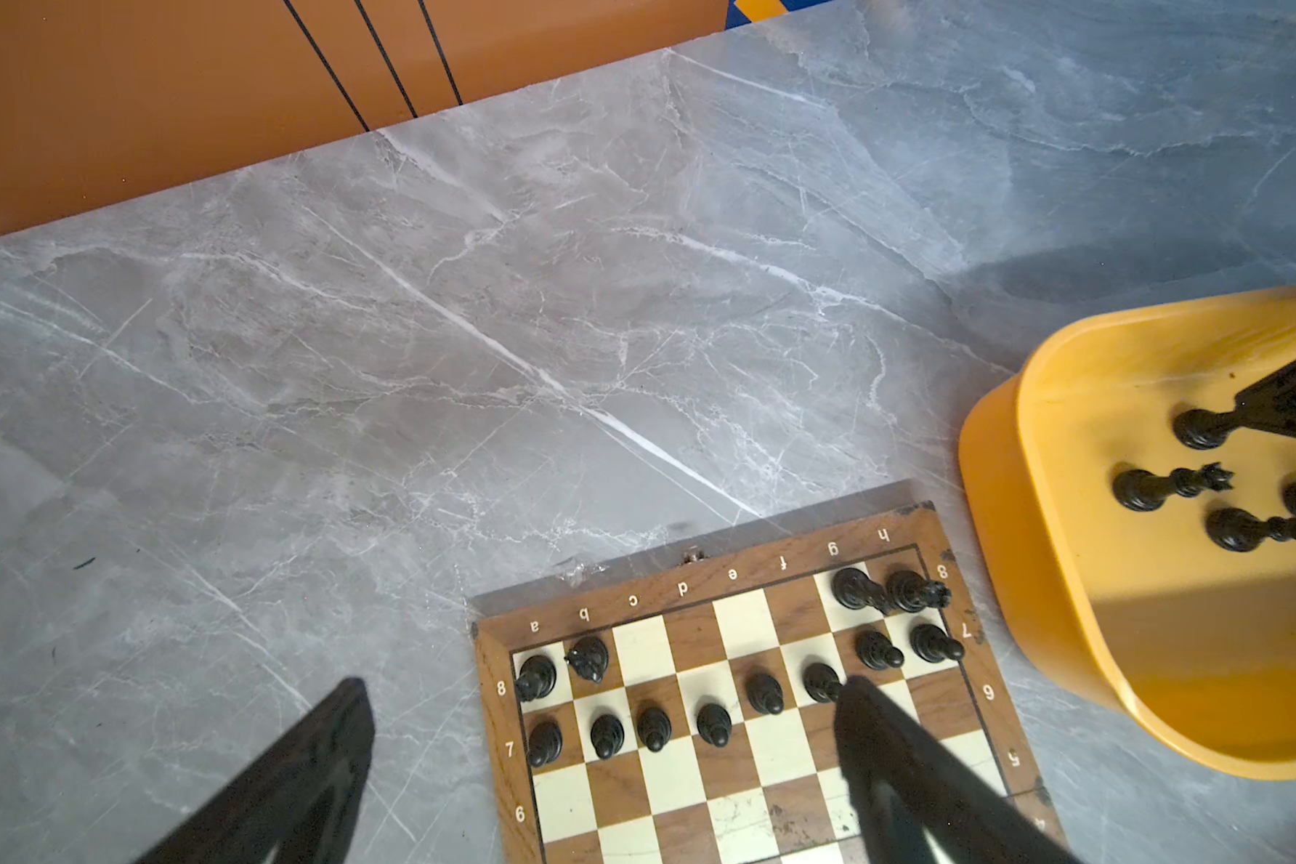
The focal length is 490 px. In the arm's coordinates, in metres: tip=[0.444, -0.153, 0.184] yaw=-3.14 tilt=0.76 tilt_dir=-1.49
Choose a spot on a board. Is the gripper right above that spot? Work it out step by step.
Board: at (697, 806)
Spot straight below the gripper: (624, 634)
Error right in the picture ≈ 0.033 m
Error up in the picture ≈ -0.068 m
Picture right, in the arm's axes = (cos(yaw), sin(yaw)) = (cos(-3.14), sin(-3.14)) = (-1.000, -0.002)
Picture up, in the arm's axes = (-sin(yaw), cos(yaw)) = (0.002, -1.000)
Move = error right × picture right + error up × picture up = 0.033 × (-1.000, -0.002) + (-0.068) × (0.002, -1.000) = (-0.033, 0.068) m
Target = tip + move = (0.444, -0.153) + (-0.033, 0.068) = (0.411, -0.085) m
Length of the move = √((-0.033)² + 0.068²) = 0.076 m
Lined up (within 0.02 m)? 0.076 ≥ 0.02, so no
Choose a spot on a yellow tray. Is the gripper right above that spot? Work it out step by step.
Yellow tray: at (1172, 628)
Spot straight below the gripper: (624, 634)
Error right in the picture ≈ 0.261 m
Error up in the picture ≈ 0.003 m
Picture right, in the arm's axes = (cos(yaw), sin(yaw)) = (cos(-3.14), sin(-3.14)) = (-1.000, -0.002)
Picture up, in the arm's axes = (-sin(yaw), cos(yaw)) = (0.002, -1.000)
Move = error right × picture right + error up × picture up = 0.261 × (-1.000, -0.002) + 0.003 × (0.002, -1.000) = (-0.261, -0.004) m
Target = tip + move = (0.444, -0.153) + (-0.261, -0.004) = (0.183, -0.157) m
Length of the move = √((-0.261)² + (-0.004)²) = 0.261 m
Lined up (within 0.02 m)? 0.261 ≥ 0.02, so no
